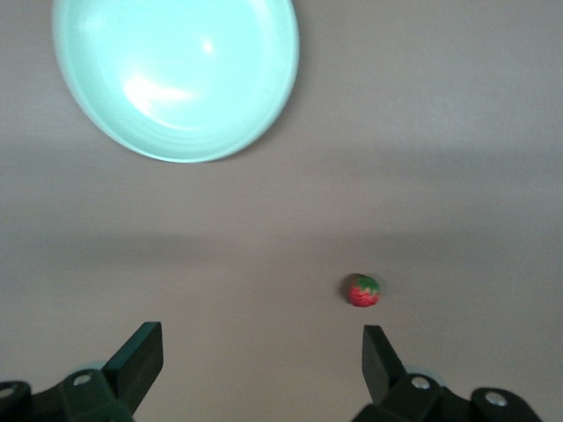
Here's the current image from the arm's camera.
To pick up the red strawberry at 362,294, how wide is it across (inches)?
around 1.2 inches
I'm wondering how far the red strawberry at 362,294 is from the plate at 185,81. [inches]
around 10.6 inches
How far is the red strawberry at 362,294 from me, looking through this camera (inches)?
around 13.8 inches
